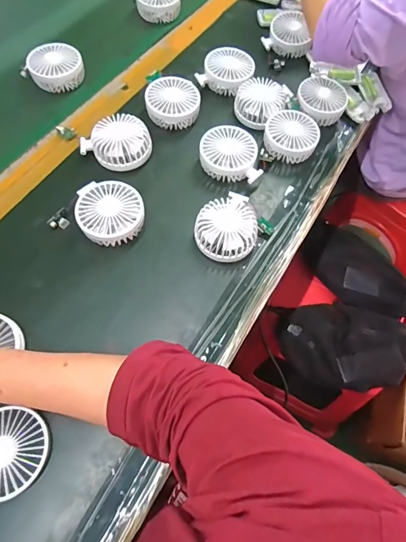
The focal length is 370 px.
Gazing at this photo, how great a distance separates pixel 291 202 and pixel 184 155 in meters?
0.193

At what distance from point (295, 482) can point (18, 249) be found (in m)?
0.467

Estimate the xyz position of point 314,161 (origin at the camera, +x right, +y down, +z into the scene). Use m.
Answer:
(0.191, -0.187, 0.612)

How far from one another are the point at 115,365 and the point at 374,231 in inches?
31.39

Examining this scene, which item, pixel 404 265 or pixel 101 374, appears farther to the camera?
pixel 404 265

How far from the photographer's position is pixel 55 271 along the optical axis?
1.739ft

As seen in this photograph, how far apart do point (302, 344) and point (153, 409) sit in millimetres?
402

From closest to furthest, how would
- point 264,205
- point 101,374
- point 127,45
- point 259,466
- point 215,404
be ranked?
1. point 259,466
2. point 215,404
3. point 101,374
4. point 264,205
5. point 127,45

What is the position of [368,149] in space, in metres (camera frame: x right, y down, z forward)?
(0.362, -0.266, 0.771)

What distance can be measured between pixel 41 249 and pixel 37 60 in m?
0.351

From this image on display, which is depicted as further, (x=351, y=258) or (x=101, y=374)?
(x=351, y=258)

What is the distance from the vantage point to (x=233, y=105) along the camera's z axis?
0.647 metres

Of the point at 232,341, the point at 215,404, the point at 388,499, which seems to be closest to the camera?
the point at 388,499

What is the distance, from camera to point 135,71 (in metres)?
0.673

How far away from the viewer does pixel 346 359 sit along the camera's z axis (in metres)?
0.681

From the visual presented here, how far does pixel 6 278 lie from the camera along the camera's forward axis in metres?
0.520

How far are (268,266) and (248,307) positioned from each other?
6.8 cm

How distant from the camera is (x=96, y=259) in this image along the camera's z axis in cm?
53.6

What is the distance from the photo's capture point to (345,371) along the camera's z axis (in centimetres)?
67.8

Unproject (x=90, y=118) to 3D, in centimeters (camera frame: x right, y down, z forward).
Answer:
(-18.5, -25.5, 61.6)

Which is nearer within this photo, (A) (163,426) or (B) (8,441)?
(A) (163,426)

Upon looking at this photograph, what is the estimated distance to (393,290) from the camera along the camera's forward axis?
72.6 cm

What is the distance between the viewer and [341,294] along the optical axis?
78.7cm
